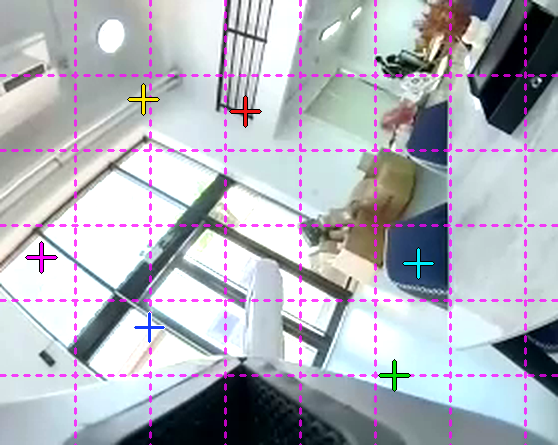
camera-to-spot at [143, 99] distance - 4.67m.
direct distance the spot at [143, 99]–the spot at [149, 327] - 3.77m.
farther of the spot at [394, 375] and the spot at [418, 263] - The spot at [394, 375].
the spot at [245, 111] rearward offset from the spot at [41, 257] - 1.96m.
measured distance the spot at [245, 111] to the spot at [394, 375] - 4.68m.
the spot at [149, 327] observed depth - 3.31m.
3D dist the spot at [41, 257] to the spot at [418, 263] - 4.41m.
